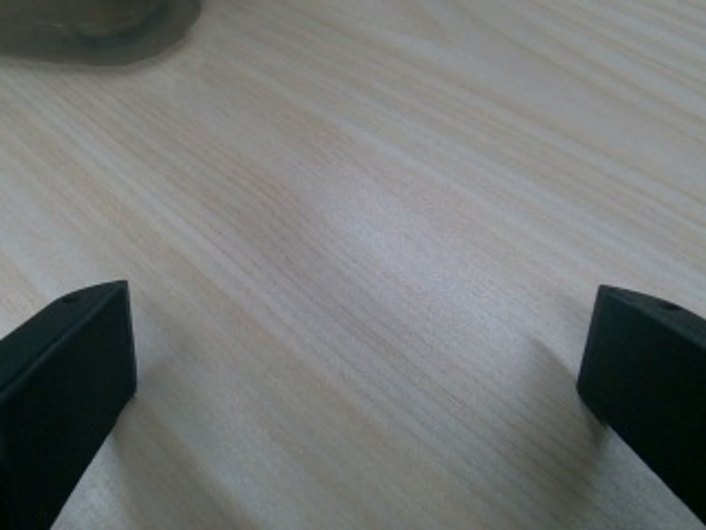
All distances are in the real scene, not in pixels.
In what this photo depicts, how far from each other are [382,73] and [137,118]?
0.071 metres

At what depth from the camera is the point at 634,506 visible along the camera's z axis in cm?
9.3

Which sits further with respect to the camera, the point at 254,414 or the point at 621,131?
the point at 621,131

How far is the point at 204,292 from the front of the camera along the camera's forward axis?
0.344 ft

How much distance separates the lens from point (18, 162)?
0.382 feet

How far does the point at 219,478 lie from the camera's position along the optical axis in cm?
8.8

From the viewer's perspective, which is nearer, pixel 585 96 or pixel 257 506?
pixel 257 506

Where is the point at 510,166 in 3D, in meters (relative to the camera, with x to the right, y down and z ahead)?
(0.041, -0.026, 0.129)

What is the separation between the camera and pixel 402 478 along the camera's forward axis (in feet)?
0.300

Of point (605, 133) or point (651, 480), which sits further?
point (605, 133)

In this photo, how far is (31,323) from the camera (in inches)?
2.56

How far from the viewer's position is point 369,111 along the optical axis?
13.4cm

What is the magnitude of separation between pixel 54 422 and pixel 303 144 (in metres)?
0.089

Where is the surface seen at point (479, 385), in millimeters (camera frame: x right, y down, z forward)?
(26, 25, 101)

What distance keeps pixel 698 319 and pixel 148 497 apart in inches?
3.81

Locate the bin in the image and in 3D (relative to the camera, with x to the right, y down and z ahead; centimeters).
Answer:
[62,34], at (-8.9, -7.1, 13.9)

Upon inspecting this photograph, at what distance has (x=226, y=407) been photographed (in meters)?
0.094

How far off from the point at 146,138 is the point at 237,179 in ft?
0.094
